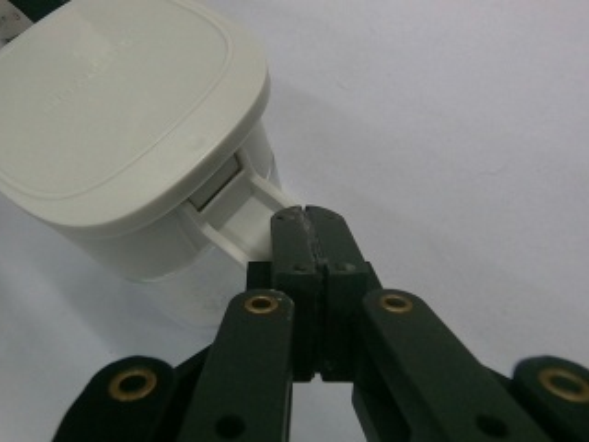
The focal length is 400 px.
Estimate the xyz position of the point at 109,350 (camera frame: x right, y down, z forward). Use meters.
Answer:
(-0.087, 0.061, 0.182)

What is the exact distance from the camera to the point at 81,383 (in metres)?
0.176

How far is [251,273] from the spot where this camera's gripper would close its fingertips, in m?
0.025

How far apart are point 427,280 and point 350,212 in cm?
4.9

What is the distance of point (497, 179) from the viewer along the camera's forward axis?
7.83 inches

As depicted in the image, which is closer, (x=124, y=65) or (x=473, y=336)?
(x=124, y=65)

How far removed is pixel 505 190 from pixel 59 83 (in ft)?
0.622

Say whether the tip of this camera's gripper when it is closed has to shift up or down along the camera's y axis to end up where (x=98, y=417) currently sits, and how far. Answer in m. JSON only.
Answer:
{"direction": "down", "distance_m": 0.017}

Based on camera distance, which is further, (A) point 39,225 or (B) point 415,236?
(A) point 39,225

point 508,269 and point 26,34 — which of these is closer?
point 26,34

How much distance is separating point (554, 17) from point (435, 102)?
0.315 feet

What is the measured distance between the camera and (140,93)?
0.104m

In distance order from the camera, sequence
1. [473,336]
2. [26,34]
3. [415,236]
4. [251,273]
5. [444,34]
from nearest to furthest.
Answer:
1. [251,273]
2. [26,34]
3. [473,336]
4. [415,236]
5. [444,34]

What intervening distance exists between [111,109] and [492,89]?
0.205 m

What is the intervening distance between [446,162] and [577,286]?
0.078m

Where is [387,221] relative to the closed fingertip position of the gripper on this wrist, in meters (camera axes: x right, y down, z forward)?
(0.042, -0.008, 0.084)

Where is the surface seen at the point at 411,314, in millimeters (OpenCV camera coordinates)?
(21, 17, 72)

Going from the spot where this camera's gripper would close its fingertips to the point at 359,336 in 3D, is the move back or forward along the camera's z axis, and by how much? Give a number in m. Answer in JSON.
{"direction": "back", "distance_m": 0.035}

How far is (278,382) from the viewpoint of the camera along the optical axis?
0.181 ft

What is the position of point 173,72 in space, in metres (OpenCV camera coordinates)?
(-0.033, -0.040, 0.106)

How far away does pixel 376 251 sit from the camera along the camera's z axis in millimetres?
190

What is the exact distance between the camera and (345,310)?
0.081 m

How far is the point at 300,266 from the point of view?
0.273ft

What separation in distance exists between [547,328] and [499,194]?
0.209 ft

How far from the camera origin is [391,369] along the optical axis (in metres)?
0.062

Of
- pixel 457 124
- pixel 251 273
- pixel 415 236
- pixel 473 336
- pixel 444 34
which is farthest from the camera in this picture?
pixel 444 34

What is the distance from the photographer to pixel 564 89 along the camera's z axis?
0.220 meters
